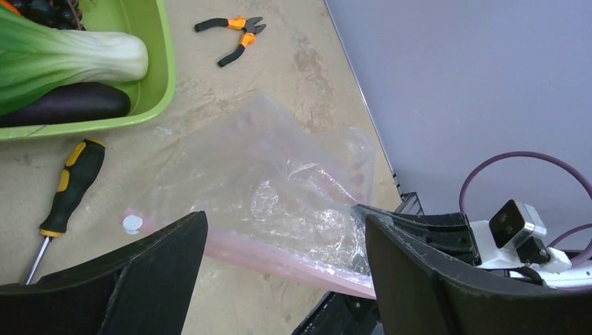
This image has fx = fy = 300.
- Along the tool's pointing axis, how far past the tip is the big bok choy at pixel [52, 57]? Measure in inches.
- Approx. 5.9 inches
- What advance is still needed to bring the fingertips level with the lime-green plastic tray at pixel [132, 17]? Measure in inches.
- Approx. 11.6 inches
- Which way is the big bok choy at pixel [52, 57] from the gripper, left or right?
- Left
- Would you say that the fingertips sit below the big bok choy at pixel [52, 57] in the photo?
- Yes
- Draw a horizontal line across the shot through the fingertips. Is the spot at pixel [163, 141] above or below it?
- Above
